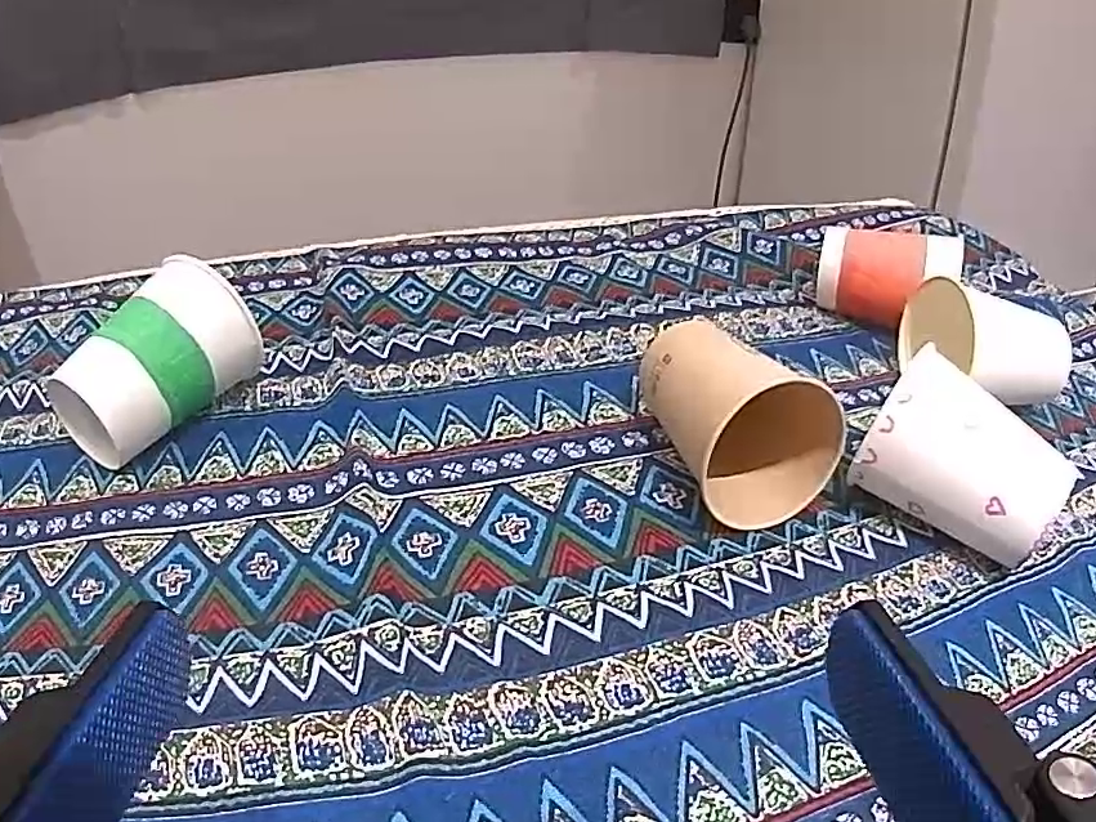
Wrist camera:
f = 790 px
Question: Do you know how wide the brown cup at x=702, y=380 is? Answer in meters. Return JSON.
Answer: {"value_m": 0.097}

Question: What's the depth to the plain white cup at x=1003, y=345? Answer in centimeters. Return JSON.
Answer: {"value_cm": 35.9}

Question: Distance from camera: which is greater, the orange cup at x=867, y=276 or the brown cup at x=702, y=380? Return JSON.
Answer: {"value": "orange cup"}

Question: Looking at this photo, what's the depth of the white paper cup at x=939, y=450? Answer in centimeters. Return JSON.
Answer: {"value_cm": 29.1}

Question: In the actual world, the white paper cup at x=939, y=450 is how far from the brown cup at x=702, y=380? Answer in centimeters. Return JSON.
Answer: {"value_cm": 10.6}

